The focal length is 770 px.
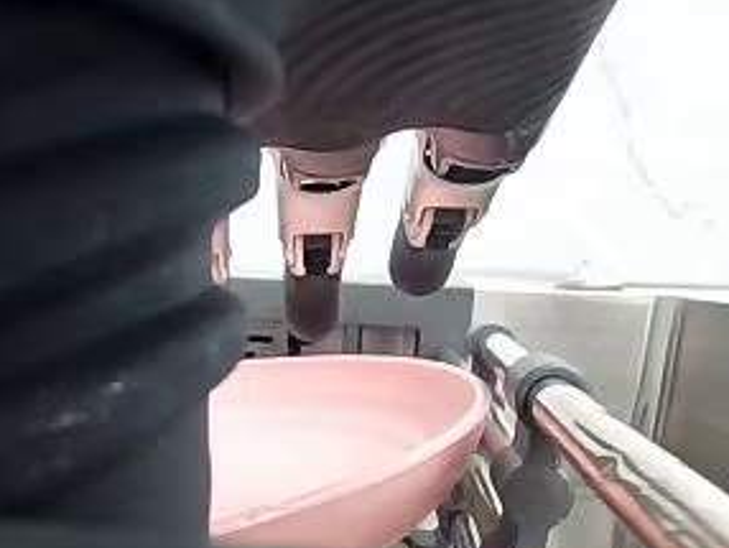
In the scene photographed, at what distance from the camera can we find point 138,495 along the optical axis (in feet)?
0.19

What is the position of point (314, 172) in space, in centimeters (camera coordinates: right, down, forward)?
(-1.0, -1.8, 14.8)

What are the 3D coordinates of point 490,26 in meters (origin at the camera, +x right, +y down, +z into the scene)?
(0.013, -0.026, 0.093)

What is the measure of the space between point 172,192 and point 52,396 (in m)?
0.02

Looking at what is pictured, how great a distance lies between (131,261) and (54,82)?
1.3 centimetres

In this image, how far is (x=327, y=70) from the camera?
0.309 ft

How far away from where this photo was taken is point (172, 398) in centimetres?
6.1

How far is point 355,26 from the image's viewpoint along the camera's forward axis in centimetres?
8.8

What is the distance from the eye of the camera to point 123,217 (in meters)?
0.06

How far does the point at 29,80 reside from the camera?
0.164ft

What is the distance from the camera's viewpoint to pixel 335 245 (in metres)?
0.19

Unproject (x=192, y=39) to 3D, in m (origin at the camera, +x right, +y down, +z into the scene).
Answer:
(-0.013, -0.017, 0.059)

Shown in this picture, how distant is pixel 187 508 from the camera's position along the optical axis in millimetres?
64

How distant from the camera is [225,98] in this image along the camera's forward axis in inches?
2.62
